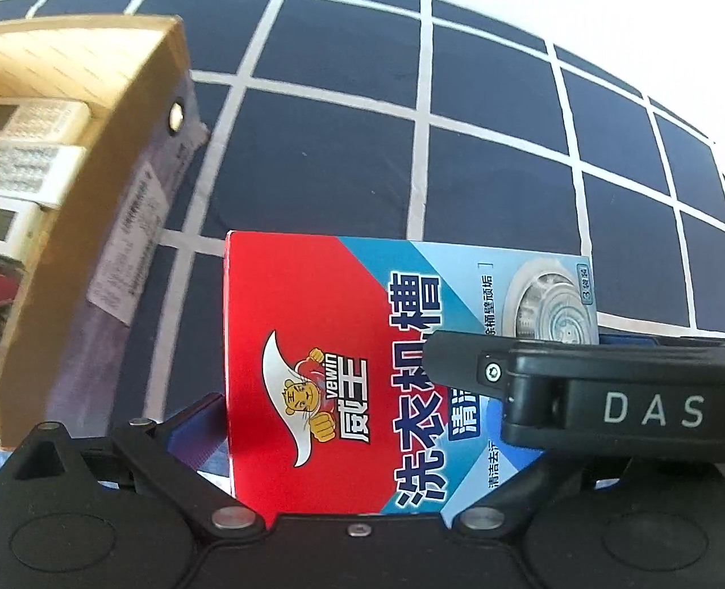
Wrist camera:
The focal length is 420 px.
If I'm looking through this camera, how far away is the surface at 623,251?
(A) 1.268 m
(B) 0.327 m
(C) 0.644 m
-> B
Tell me if the surface at 369,330 is farther away than the surface at 269,201.
(A) Yes
(B) No
-> B
Is the distance from the camera to the surface at 366,248 smaller than the distance from the camera to the surface at 196,483?
(A) Yes
(B) No
-> B
Does the camera see the surface at 146,134 from a shorter distance than the surface at 257,445?
(A) No
(B) Yes
-> A
How far apart are the surface at 269,201 and the surface at 623,251 in real space, point to point?
(A) 0.193 m
(B) 0.122 m
(C) 0.305 m
-> C
